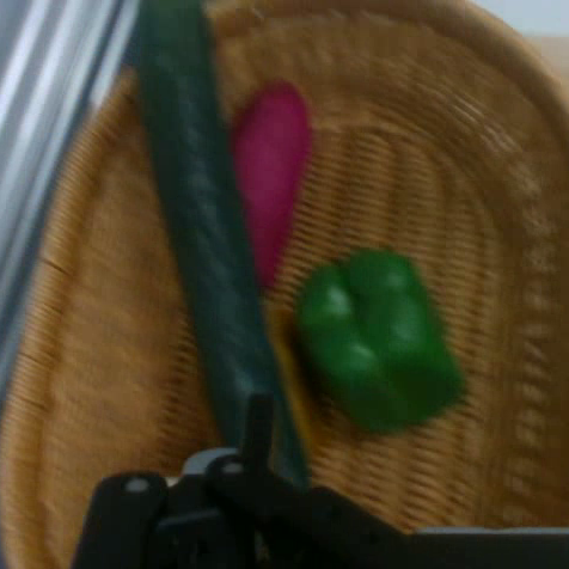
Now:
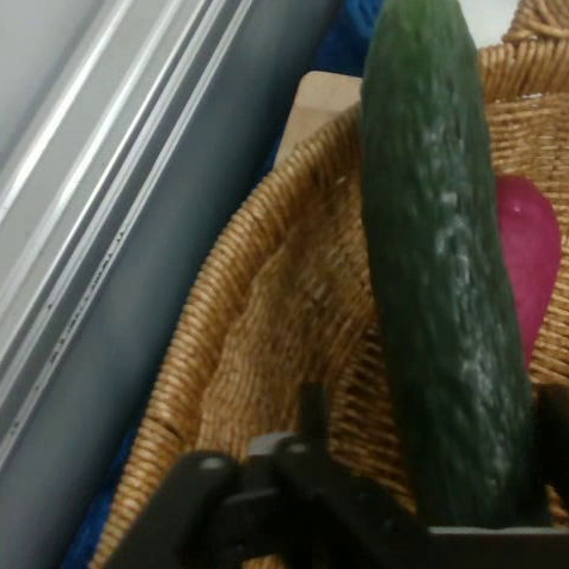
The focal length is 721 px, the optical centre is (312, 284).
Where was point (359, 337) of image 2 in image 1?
hidden
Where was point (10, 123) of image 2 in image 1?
out of view
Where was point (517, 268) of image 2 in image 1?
[270, 146]
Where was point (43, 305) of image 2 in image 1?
[21, 218]
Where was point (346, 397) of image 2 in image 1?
hidden
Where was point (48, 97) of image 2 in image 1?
[3, 61]
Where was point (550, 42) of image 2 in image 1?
out of view
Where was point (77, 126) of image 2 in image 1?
[26, 81]
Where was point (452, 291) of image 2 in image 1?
[178, 162]
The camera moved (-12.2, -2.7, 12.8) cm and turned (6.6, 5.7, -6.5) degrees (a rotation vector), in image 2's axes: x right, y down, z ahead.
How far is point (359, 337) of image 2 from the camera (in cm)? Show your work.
Same point in image 1: hidden, so can't triangulate
Estimated depth ≈ 28.3 cm
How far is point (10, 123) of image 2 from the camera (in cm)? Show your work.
Same point in image 1: out of view, so can't triangulate
Estimated depth ≈ 40.7 cm
